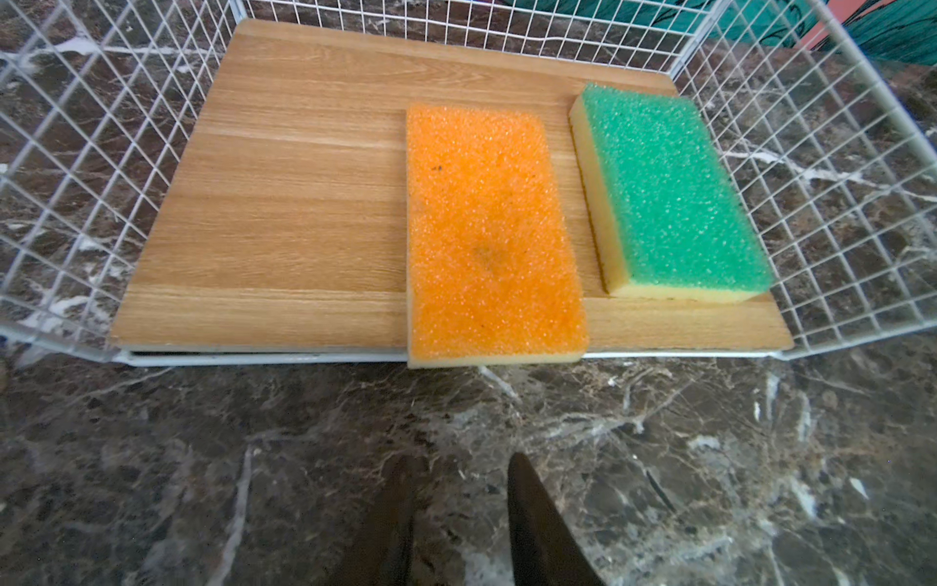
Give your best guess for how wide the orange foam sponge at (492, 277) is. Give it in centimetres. Roughly 7 cm.
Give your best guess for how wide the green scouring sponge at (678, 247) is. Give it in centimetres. Roughly 7 cm.
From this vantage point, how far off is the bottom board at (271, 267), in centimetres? Roughly 14 cm.
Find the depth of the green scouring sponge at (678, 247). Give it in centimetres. Roughly 15 cm.
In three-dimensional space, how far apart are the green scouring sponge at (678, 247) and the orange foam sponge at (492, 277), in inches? Roughly 3 in.
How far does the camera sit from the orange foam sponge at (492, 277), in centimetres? Roughly 13 cm.
